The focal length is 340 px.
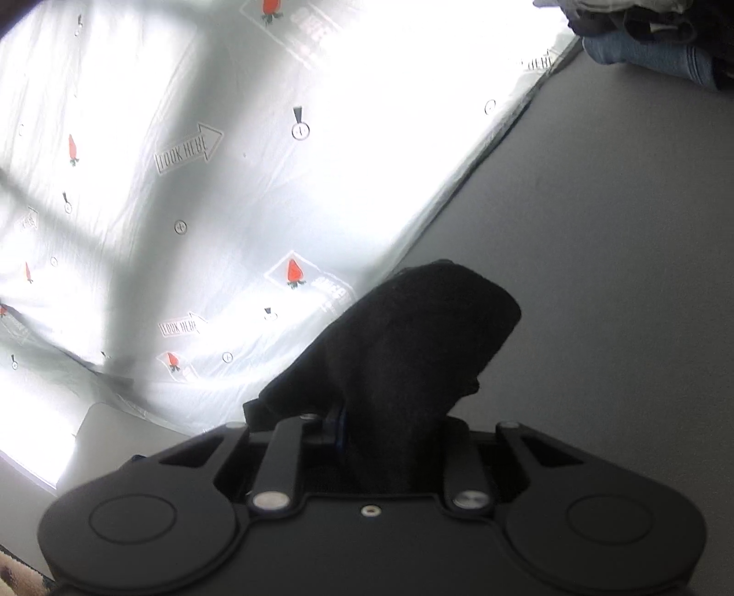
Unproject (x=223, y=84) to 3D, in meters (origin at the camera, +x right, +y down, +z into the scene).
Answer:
(-0.246, -0.371, 0.422)

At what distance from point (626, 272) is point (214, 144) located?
0.600 metres

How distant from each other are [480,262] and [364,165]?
0.831ft

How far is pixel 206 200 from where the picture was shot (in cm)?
54.3

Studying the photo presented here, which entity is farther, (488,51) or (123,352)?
(123,352)

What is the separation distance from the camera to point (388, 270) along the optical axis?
676 mm

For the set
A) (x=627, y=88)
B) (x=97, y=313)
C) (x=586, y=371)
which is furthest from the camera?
(x=97, y=313)

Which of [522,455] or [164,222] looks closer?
[522,455]

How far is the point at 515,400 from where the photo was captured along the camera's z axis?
0.902ft

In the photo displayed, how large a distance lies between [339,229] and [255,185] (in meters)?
0.168

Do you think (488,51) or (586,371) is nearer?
(586,371)

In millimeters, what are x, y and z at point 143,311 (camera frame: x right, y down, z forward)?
(-560, -7, 695)

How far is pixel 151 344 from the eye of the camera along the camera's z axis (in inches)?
29.92

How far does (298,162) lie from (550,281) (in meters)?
0.416

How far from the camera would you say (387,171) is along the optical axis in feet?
1.760

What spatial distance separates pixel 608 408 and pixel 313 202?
514 mm

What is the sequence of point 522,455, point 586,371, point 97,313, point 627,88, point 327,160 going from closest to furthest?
point 522,455, point 586,371, point 627,88, point 327,160, point 97,313

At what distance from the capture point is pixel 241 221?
56.7 centimetres

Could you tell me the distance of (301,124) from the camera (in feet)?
1.534

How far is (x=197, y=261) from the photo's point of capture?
61.4 centimetres

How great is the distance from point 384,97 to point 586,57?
37.1cm

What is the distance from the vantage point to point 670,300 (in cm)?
18.0

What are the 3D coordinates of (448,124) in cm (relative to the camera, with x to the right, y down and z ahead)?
(12.1, -31.5, 50.0)
